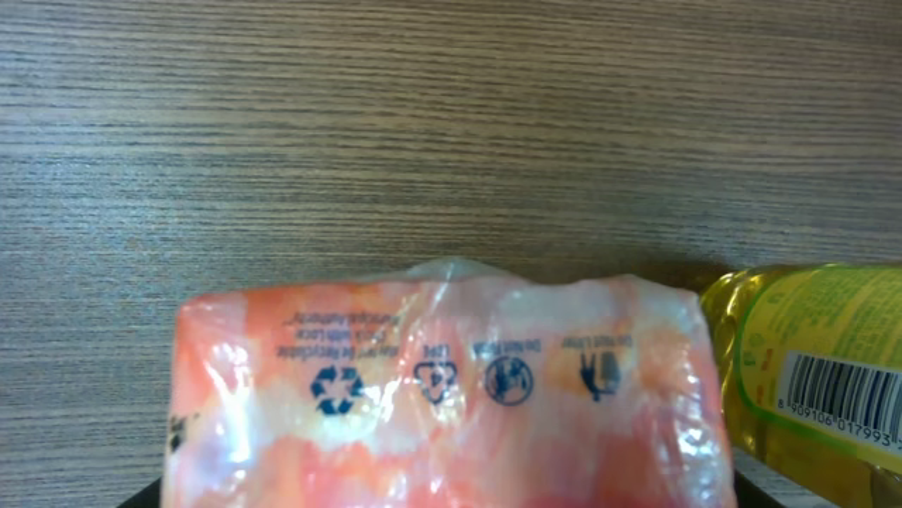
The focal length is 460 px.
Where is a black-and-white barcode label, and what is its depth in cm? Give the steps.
Location: (840, 394)
Edges: (835, 434), (853, 361)
Span in pixels = sqrt((853 - 835)^2 + (434 - 361)^2) = 75 px
Real span: about 1.7 cm
Distance from the camera = focal length * real span / span in pixels = 460 * 1.7 / 75 = 10.4 cm
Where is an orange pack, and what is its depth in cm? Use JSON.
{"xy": [437, 387], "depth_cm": 5.7}
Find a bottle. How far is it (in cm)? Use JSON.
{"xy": [804, 322], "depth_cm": 11.7}
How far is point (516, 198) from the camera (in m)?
0.158
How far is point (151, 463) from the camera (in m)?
0.141
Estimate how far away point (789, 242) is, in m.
0.168
